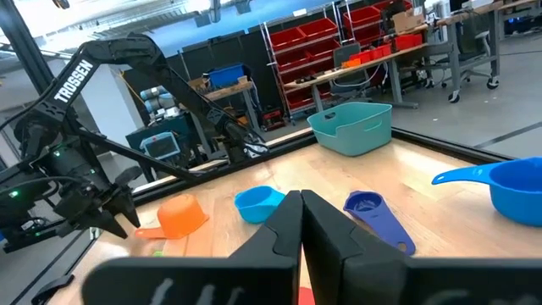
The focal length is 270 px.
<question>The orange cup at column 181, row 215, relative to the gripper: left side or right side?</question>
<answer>left</answer>
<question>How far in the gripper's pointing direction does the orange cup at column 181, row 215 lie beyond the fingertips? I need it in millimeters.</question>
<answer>328mm</answer>
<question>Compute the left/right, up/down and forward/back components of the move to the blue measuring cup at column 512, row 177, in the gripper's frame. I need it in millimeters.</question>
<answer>274mm to the right, 83mm down and 196mm forward</answer>
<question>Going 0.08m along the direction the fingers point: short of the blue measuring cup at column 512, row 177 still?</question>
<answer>yes</answer>
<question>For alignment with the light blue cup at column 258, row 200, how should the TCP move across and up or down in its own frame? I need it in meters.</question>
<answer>0.04m to the left and 0.19m down</answer>
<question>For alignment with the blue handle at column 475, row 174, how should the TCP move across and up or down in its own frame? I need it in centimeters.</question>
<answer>24cm to the right and 8cm down</answer>
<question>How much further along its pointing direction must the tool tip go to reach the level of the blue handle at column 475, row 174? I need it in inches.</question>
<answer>8in</answer>
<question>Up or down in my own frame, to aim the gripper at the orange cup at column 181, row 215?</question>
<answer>down</answer>
